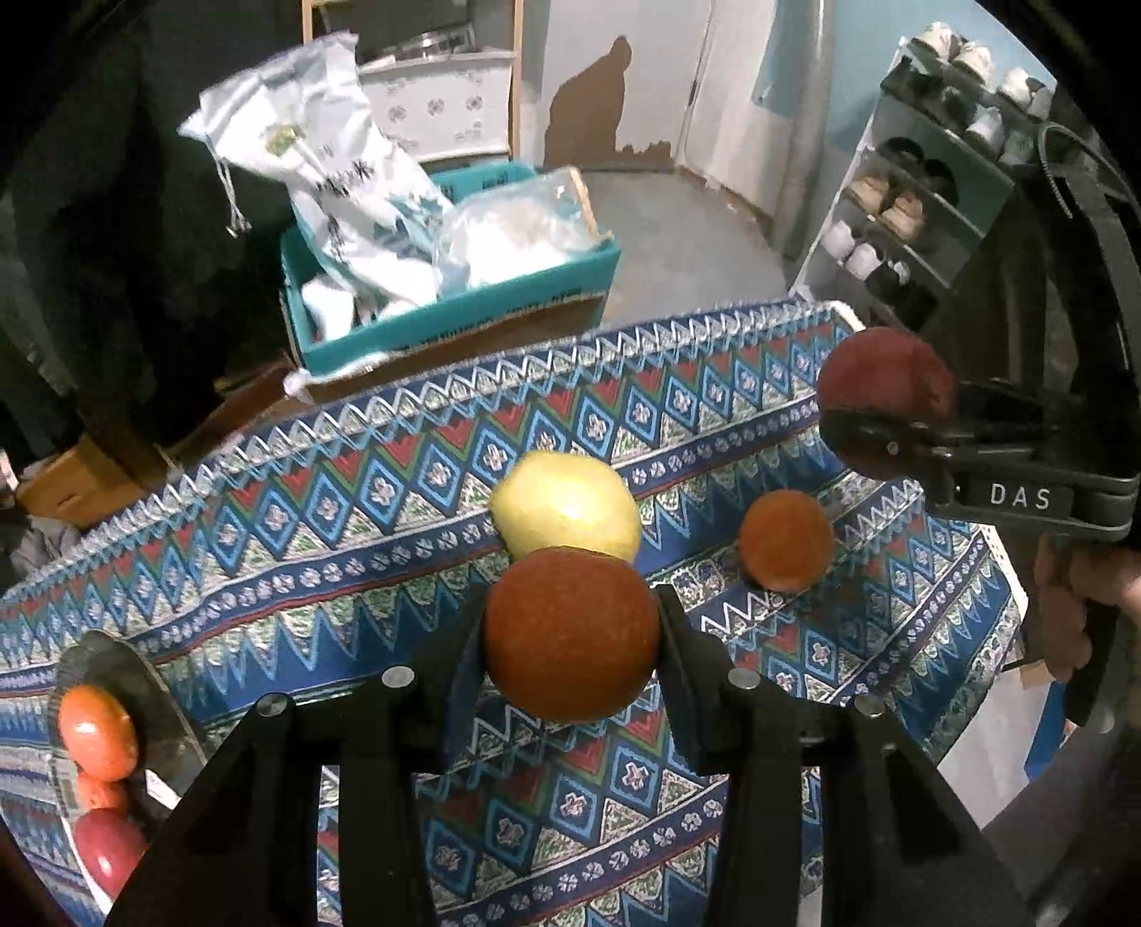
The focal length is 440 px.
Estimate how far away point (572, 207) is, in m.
0.380
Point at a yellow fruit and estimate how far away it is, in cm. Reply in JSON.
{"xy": [568, 510], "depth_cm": 20.6}
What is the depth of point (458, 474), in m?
0.262
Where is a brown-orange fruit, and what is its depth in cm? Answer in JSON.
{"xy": [571, 632], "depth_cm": 8.7}
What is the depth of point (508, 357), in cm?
28.7
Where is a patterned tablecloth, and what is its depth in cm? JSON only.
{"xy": [286, 543], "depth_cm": 21.2}
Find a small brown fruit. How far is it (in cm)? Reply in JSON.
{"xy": [785, 539], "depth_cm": 22.7}
